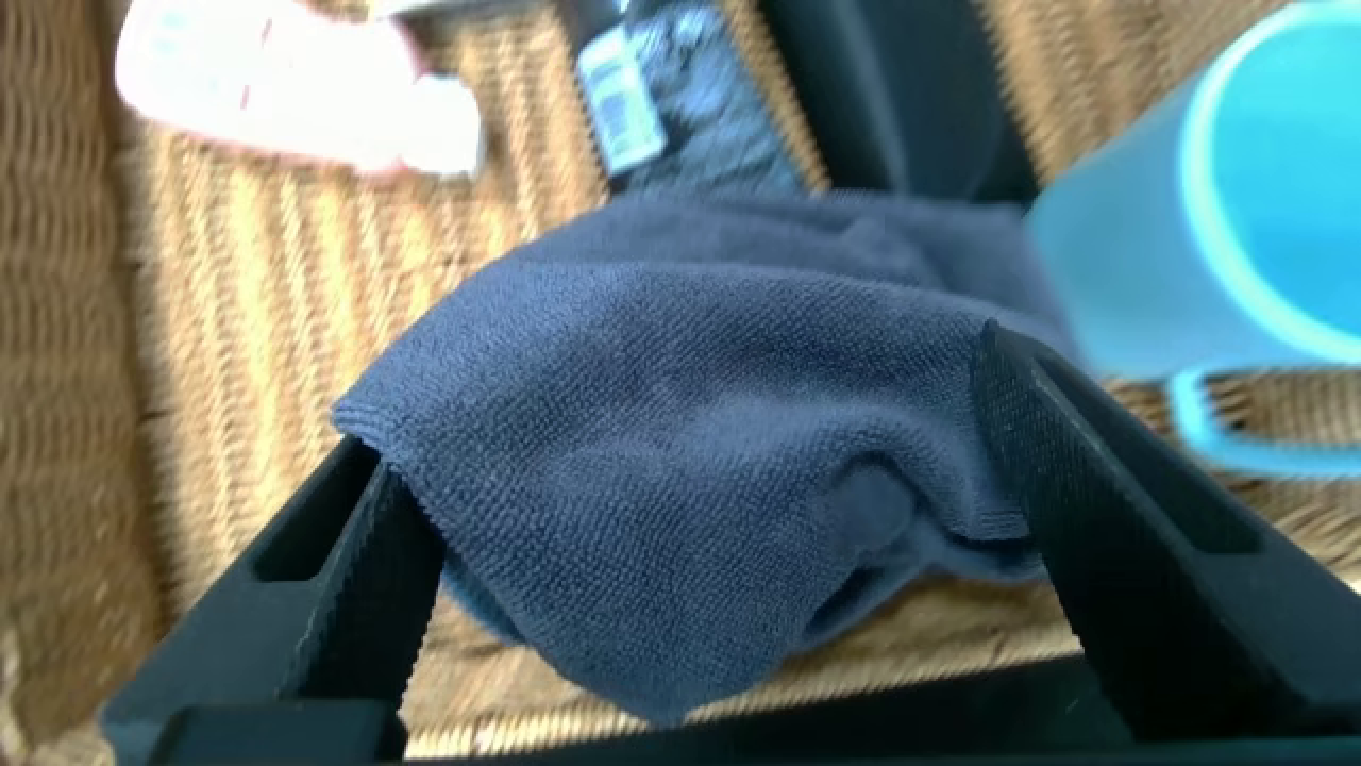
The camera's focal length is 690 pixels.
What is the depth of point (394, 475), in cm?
8.9
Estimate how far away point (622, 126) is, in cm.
21.2
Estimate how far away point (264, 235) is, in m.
0.243
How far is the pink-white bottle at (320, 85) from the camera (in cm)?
20.9
